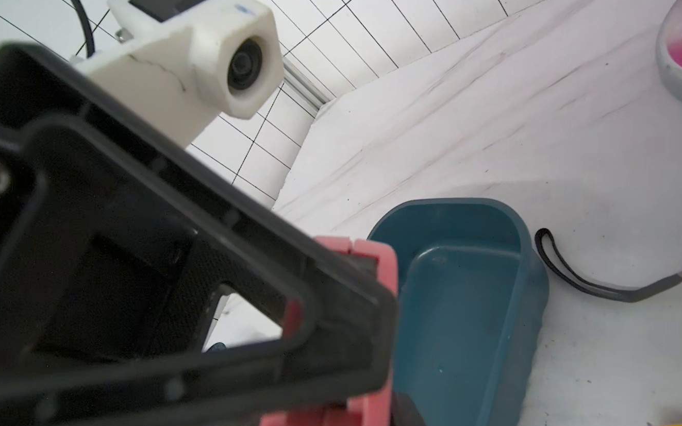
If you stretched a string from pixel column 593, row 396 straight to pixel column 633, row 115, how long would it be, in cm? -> My estimate is 21.0 cm.
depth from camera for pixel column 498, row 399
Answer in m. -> Around 0.213 m.
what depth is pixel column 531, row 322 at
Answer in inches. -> It's 9.6 in away.
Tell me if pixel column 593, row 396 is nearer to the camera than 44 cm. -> Yes.
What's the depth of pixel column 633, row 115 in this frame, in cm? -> Its depth is about 28.7 cm.
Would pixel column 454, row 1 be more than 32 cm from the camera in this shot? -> Yes.
